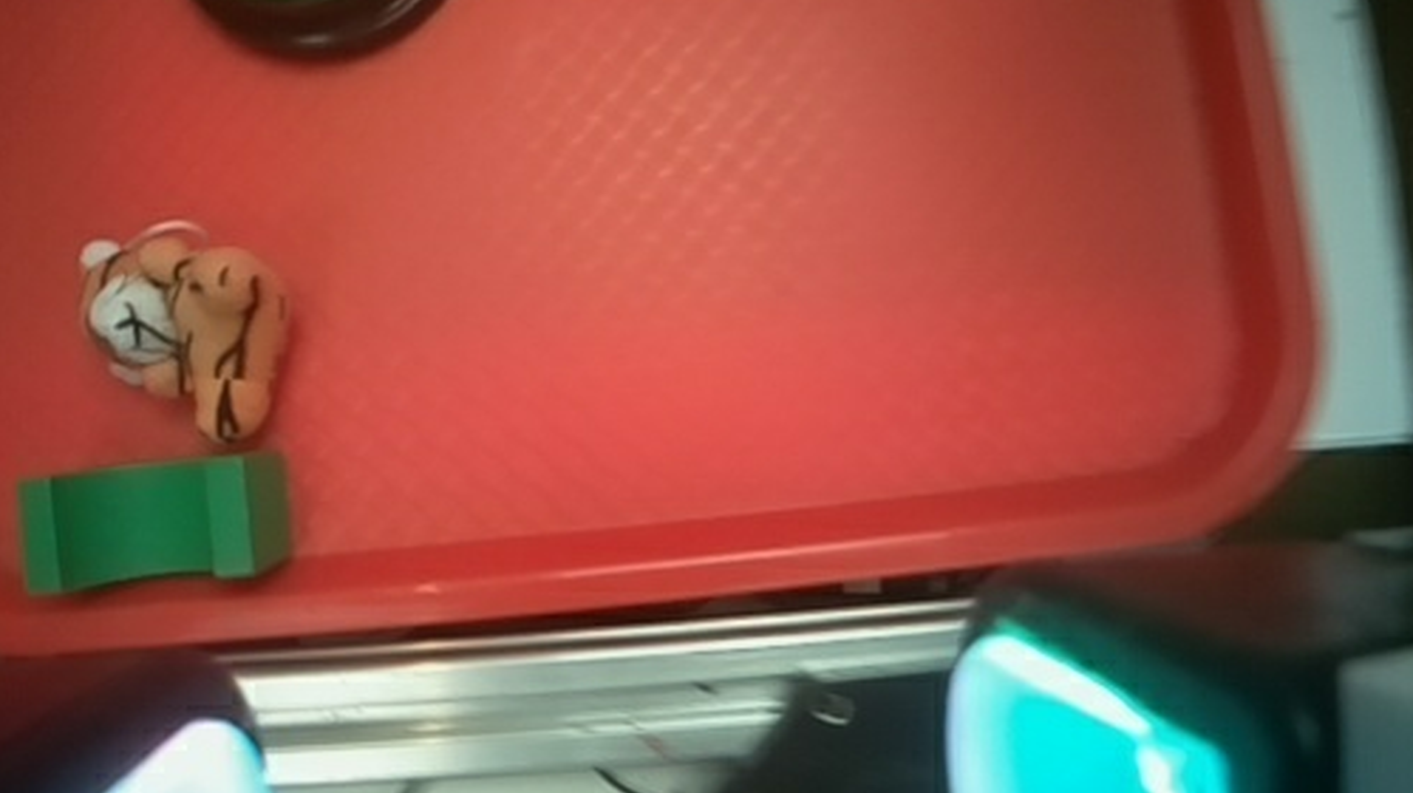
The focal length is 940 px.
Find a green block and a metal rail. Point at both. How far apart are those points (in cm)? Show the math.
Green block: pixel (154, 528), depth ≈ 23.6 cm
Metal rail: pixel (579, 695), depth ≈ 25.0 cm
Offset in the image plane ≈ 11.8 cm
Depth offset = 25.0 - 23.6 = 1.4 cm
Distance = √(offset in the image plane² + depth offset²) = √(11.8² + 1.4²) = 11.9 cm
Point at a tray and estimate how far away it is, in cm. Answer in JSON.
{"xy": [890, 250], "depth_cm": 26.2}
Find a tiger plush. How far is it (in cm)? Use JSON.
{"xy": [191, 335], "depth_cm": 23.1}
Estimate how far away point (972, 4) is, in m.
0.267
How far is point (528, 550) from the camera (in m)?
0.254
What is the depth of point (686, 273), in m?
0.263
